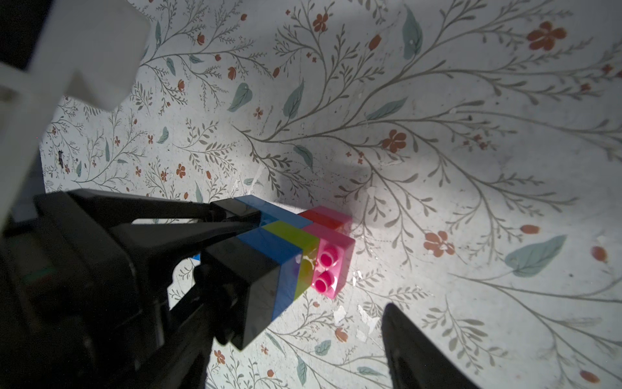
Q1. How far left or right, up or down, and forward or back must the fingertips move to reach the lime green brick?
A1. right: 0.001 m, up: 0.011 m, forward: 0.035 m

